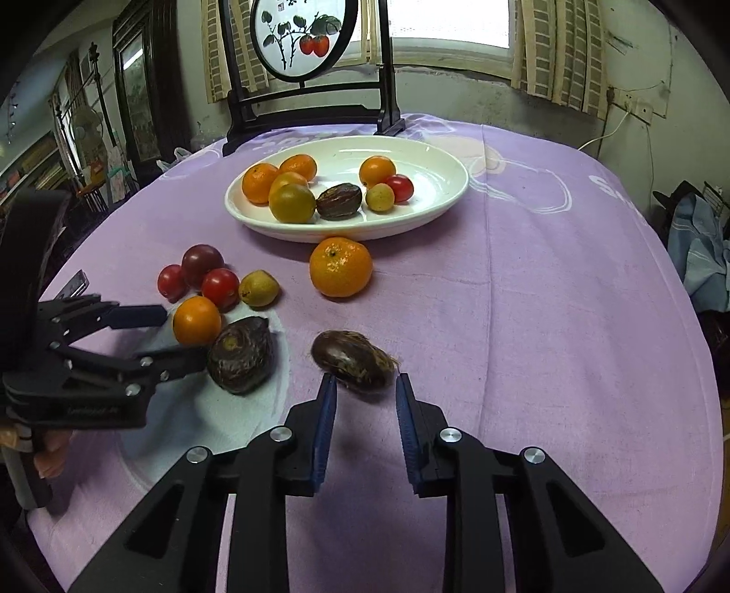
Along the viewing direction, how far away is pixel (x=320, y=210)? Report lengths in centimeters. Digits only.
23.8
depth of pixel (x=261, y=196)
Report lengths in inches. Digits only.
10.4
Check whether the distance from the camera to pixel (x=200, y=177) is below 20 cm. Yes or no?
no
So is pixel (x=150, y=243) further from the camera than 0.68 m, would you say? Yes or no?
no
